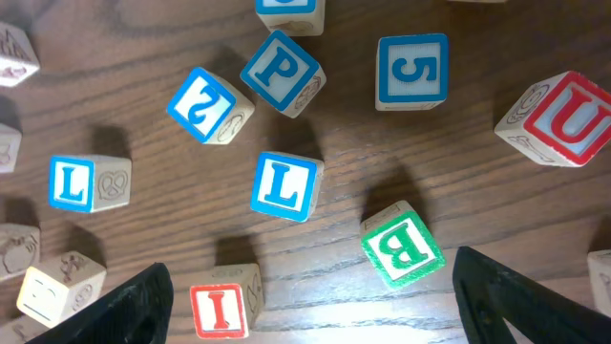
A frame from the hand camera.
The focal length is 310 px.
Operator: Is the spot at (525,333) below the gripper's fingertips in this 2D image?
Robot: Yes
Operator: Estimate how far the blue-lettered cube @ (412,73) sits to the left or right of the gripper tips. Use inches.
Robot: 2.0in right
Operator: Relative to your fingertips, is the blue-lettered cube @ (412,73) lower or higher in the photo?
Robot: Higher
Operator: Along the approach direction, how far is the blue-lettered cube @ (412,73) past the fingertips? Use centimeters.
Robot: 7.4cm
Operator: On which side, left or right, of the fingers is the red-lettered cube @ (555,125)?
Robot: Right
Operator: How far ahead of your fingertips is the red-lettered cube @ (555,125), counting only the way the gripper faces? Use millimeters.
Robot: 55mm
